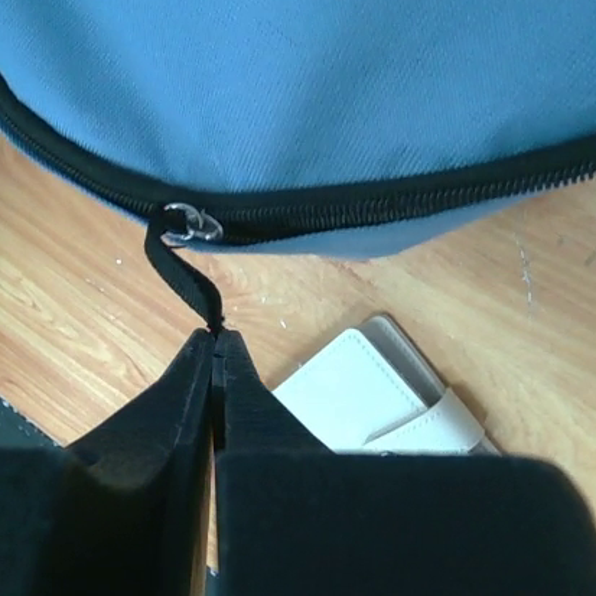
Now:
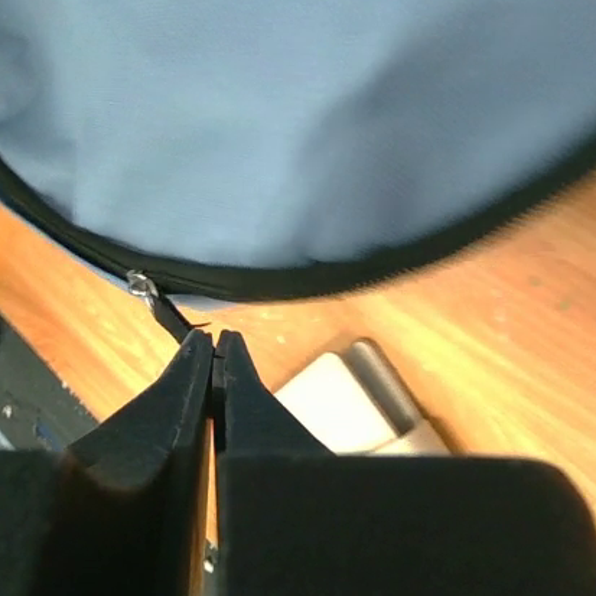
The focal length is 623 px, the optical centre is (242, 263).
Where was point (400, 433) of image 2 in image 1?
[429, 402]
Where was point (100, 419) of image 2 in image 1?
[54, 436]
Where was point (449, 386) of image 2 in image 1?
[471, 351]
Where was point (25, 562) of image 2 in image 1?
on the gripper
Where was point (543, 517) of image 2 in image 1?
on the gripper
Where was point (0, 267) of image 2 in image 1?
out of view
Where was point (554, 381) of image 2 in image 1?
[580, 334]
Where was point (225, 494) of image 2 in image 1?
on the gripper
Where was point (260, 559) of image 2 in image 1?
on the gripper
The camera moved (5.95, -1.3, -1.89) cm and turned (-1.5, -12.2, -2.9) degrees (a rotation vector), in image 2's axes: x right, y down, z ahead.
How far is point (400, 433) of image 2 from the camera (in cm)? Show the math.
Match in image 1: (429, 402)
Lens distortion: small
With the camera's turn undone = (429, 402) rotated by (1.5, 12.2, 2.9) degrees = (576, 411)
Disparity in x = 576 − 400 = 176 px
Pixels from centre = 576 − 242 = 334 px
Depth = (focal length × move right − pixels from centre × move ahead) ÷ disparity = (623 × 5.95 − 334 × (-1.89)) ÷ 176 = (3706.85 − (-631.26)) ÷ 176 = 4338.11 ÷ 176 = 24.6 cm
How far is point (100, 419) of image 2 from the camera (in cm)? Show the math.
Match in image 1: (54, 436)
Lens distortion: small
With the camera's turn undone = (54, 436) rotated by (1.5, 12.2, 2.9) degrees = (185, 406)
Disparity in x = 185 − 100 = 85 px
Pixels from centre = 185 − 242 = -57 px
Depth = (focal length × move right − pixels from centre × move ahead) ÷ disparity = (623 × 5.95 − (-57) × (-1.89)) ÷ 85 = (3706.85 − 107.73) ÷ 85 = 3599.12 ÷ 85 = 42.3 cm
